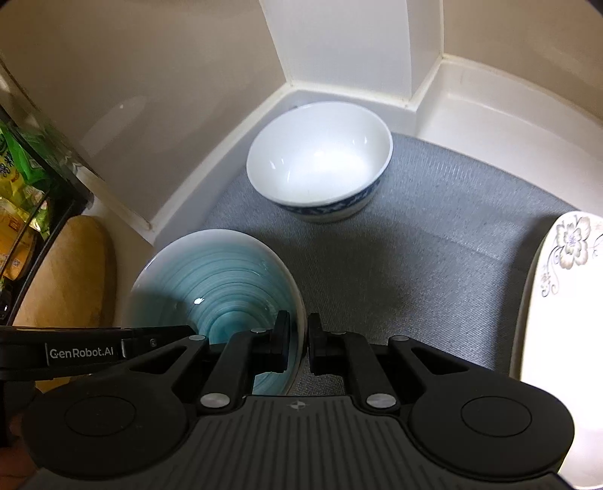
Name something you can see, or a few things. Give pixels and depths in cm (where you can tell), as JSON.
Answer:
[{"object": "blue patterned band", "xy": [336, 207]}, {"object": "mat", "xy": [433, 245], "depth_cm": 21.1}, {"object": "teal bowl", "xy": [226, 279], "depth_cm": 16.6}, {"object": "raised ledge", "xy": [502, 119], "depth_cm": 26.1}]

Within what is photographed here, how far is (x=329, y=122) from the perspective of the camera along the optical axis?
23.4 cm

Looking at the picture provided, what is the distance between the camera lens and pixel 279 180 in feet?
0.776

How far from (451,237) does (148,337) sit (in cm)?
22.8

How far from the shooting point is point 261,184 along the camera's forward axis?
0.214m

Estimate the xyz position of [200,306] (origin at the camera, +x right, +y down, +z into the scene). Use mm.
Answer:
(-65, 35, 170)

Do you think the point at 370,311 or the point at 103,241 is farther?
the point at 103,241

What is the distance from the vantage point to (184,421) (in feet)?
0.152

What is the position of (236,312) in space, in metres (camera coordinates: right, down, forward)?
(-0.042, 0.039, 0.173)

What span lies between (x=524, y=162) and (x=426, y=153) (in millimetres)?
128

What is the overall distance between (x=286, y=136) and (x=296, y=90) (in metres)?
0.090

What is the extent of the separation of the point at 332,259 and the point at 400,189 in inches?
3.62

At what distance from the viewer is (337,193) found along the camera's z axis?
0.238m

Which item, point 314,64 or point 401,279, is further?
point 314,64

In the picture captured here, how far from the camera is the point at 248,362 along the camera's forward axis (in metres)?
0.077

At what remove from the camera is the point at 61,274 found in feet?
0.948

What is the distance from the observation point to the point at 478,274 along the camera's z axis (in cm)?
19.0

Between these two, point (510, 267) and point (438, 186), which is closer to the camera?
point (510, 267)
